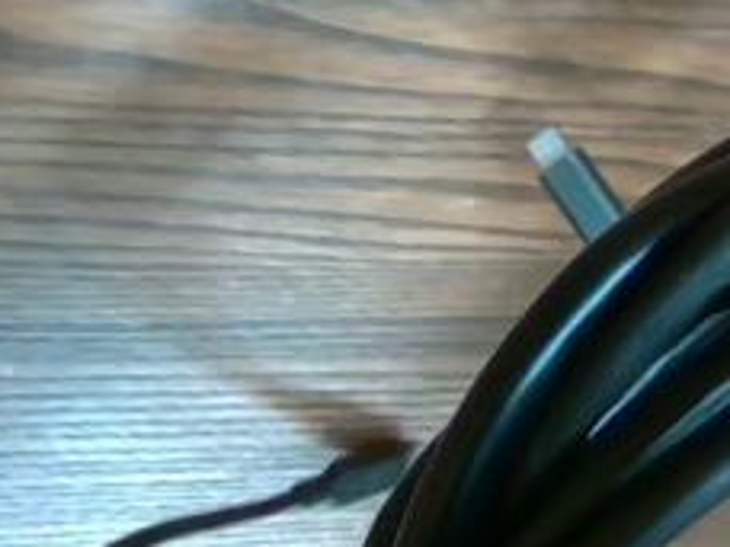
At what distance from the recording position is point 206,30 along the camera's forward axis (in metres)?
0.220

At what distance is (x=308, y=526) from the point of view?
0.888ft

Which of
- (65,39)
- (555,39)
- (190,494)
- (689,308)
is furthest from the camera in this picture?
(190,494)

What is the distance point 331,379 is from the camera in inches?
10.10

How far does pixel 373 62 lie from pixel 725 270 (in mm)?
166

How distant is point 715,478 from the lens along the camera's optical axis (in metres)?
0.074

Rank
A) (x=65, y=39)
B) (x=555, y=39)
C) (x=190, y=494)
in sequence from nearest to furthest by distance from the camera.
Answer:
(x=65, y=39) < (x=555, y=39) < (x=190, y=494)

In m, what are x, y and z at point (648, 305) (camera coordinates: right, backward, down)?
(0.021, -0.075, 0.002)

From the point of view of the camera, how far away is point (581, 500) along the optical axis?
77 millimetres

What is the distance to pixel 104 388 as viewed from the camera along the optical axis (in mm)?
244

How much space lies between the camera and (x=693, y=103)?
0.829 ft

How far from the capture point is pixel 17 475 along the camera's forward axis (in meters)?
0.246

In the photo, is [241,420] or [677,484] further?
[241,420]

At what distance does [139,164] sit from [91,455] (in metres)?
0.072

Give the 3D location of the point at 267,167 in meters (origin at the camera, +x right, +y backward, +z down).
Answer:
(-0.021, -0.234, -0.023)

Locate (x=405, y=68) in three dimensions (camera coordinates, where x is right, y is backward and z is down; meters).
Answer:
(0.009, -0.233, -0.046)

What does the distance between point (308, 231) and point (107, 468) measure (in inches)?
2.95

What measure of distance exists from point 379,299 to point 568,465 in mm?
174

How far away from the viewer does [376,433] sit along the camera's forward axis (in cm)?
26.5

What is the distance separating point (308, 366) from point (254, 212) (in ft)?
0.136

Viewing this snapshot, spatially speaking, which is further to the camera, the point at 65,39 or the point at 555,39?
the point at 555,39

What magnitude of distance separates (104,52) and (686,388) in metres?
0.171

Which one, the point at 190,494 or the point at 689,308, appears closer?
the point at 689,308
